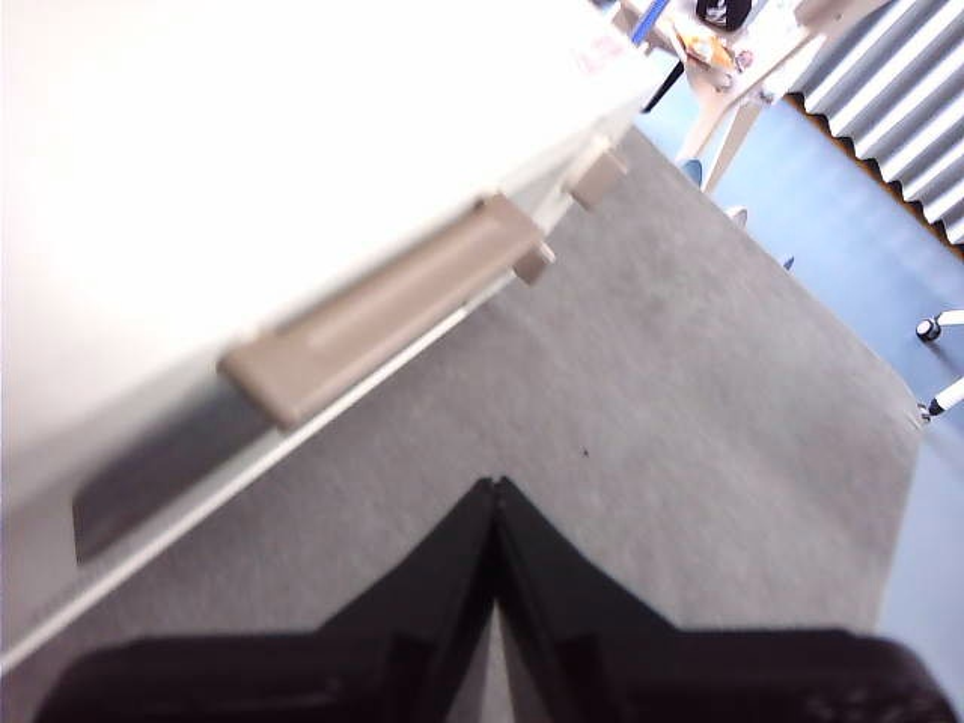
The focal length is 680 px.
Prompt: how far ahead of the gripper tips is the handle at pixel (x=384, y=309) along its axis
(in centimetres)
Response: 10.7 centimetres.

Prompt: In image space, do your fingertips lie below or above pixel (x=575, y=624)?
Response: Above.

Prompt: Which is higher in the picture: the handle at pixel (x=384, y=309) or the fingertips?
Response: The handle at pixel (x=384, y=309).

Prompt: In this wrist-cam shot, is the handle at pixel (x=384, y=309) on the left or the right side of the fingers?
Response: Left.

